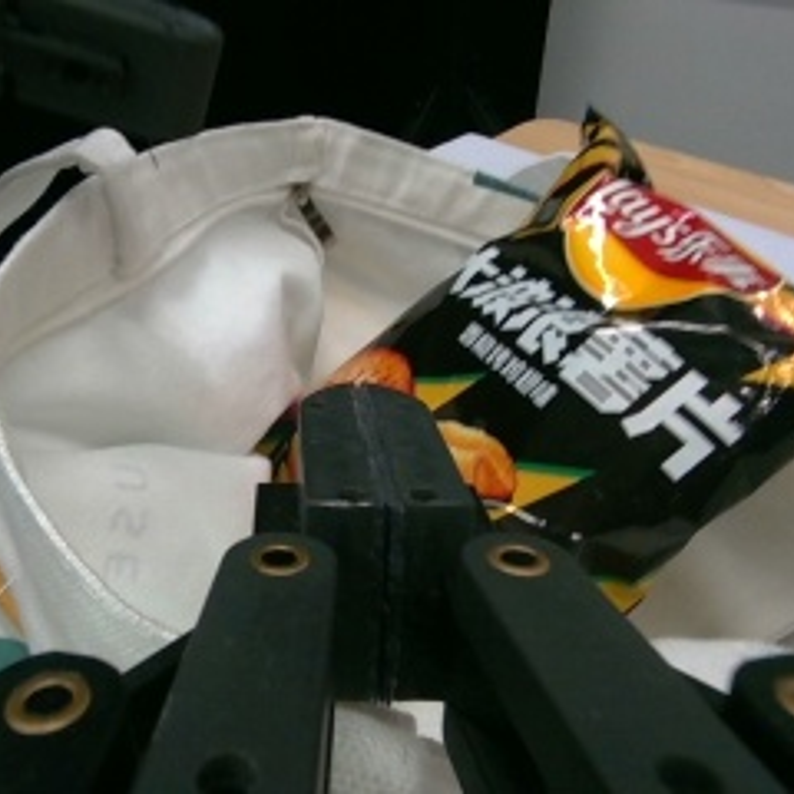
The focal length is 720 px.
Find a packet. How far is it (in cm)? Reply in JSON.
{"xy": [626, 368], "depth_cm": 18.3}
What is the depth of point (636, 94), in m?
1.46
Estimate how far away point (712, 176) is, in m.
0.49
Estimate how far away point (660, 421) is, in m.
0.17
